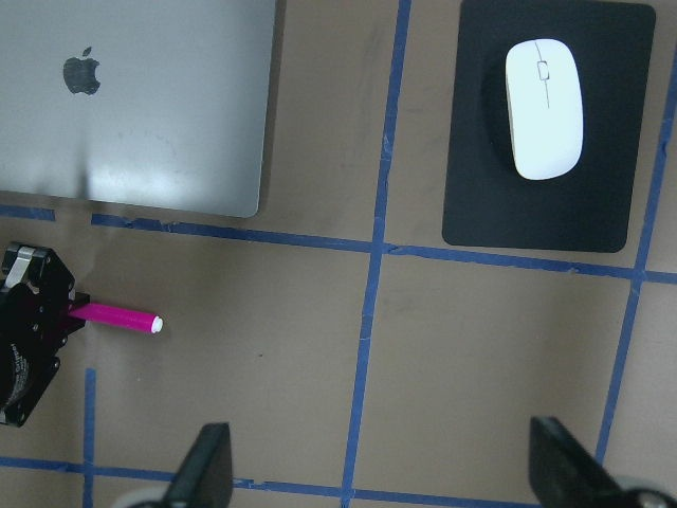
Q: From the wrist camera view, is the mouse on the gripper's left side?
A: no
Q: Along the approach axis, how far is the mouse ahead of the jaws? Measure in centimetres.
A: 25.5
